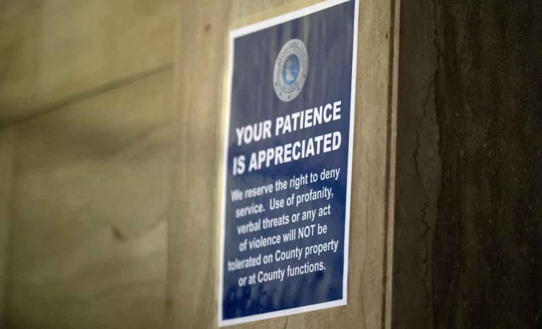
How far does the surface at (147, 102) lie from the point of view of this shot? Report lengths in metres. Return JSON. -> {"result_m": 2.37}
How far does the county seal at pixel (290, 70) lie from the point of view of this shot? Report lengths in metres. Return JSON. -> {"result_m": 2.05}
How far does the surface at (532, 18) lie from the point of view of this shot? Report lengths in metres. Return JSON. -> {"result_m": 2.09}
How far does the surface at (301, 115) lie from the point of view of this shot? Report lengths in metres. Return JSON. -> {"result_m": 2.02}
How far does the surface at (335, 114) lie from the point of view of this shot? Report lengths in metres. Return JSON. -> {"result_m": 1.97}
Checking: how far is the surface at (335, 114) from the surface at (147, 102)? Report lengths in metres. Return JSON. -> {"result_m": 0.50}
